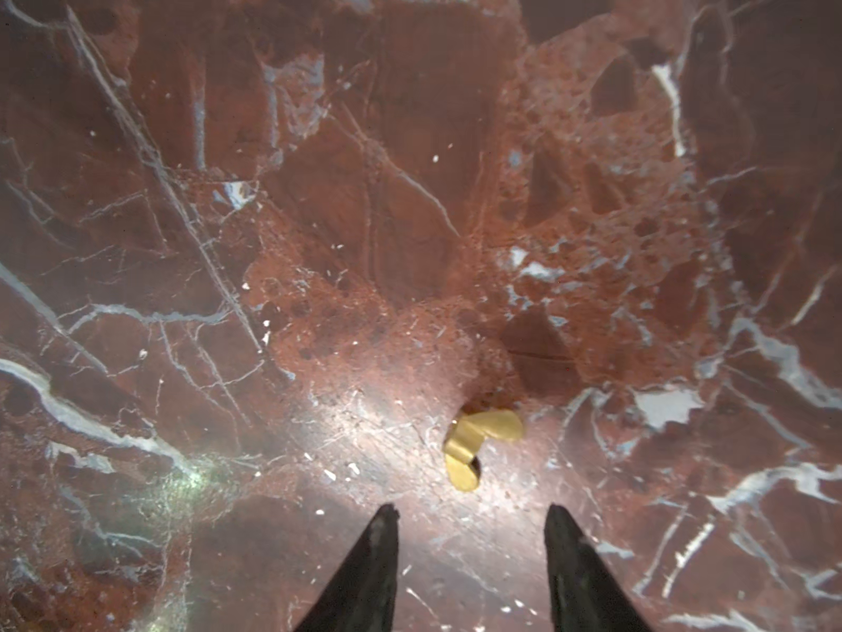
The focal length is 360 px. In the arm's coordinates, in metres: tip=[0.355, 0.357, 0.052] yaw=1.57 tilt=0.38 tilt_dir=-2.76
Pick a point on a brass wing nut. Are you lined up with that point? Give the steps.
Brass wing nut: at (464, 435)
Going straight down, the gripper lands at: (488, 447)
Offset right in the image ~ -0.008 m
Offset up in the image ~ 0.010 m
Image right, in the arm's axes = (cos(yaw), sin(yaw)) = (cos(1.57), sin(1.57)) = (0.001, 1.000)
Image up, in the arm's axes = (-sin(yaw), cos(yaw)) = (-1.000, 0.001)
Move = offset right * image right + offset up * image up = -0.008 * (0.001, 1.000) + 0.010 * (-1.000, 0.001) = (-0.010, -0.008) m
New position = tip + move = (0.355, 0.357) + (-0.010, -0.008) = (0.345, 0.349) m
Length of the move = sqrt((-0.010)**2 + (-0.008)**2) = 0.013 m
Lined up (within 0.02 m)? 0.013 < 0.02, so yes
